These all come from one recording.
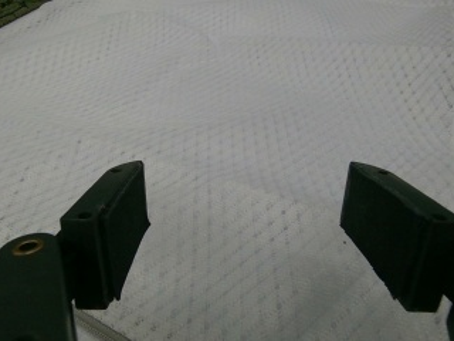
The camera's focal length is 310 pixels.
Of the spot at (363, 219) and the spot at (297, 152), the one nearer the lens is the spot at (363, 219).
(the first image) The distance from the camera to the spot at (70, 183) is 16 centimeters.
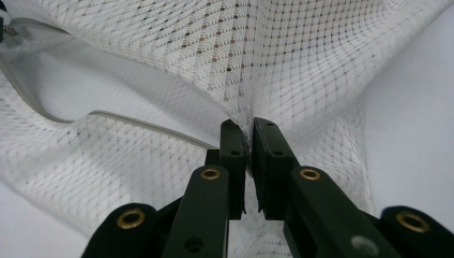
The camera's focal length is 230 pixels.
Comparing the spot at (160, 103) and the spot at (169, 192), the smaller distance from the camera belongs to the spot at (169, 192).
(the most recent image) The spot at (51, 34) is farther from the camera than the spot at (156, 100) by 5 centimeters.
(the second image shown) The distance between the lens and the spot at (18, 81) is 24 centimeters.
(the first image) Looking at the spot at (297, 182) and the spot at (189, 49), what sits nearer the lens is the spot at (297, 182).
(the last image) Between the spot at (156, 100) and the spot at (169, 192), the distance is 9 centimeters.
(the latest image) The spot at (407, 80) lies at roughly 21 centimeters from the camera.
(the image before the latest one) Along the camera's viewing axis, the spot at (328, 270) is 13 centimeters out.
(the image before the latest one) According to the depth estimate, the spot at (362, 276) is 13 centimeters from the camera.
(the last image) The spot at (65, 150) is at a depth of 19 centimeters.
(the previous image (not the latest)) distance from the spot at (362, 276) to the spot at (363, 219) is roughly 4 centimeters
